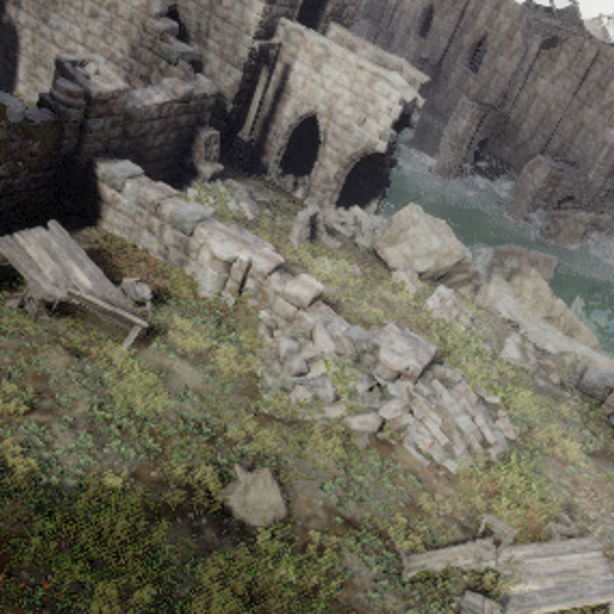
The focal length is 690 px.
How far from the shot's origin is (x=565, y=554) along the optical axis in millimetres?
11953

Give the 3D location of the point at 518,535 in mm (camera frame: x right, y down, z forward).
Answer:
(3831, 4155, 12621)

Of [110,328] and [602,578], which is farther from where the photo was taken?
[110,328]

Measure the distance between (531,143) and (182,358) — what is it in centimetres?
4108

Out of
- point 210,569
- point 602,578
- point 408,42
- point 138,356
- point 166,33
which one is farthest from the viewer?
point 408,42

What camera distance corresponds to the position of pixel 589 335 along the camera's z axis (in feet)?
82.1

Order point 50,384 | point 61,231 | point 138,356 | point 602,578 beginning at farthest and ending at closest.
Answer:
point 61,231 > point 138,356 > point 50,384 > point 602,578

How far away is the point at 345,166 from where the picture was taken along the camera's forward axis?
81.8 ft

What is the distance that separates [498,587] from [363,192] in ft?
64.5

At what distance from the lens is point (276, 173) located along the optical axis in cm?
2711

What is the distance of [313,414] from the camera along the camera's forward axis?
1388cm

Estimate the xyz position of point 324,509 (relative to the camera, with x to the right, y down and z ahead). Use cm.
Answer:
(28, 346, 1178)

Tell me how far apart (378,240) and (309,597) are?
13118 millimetres

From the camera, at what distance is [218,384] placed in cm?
1357

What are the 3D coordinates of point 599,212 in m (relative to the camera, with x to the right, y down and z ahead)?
(18.80, -6.11, 44.70)

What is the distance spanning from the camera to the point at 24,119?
50.7 ft

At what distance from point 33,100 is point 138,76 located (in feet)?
16.2

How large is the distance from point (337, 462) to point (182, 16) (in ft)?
65.8

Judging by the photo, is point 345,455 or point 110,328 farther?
point 110,328

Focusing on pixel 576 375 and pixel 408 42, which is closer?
pixel 576 375

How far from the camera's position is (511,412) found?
643 inches

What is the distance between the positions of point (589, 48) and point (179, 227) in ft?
126

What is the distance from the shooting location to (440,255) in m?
21.9
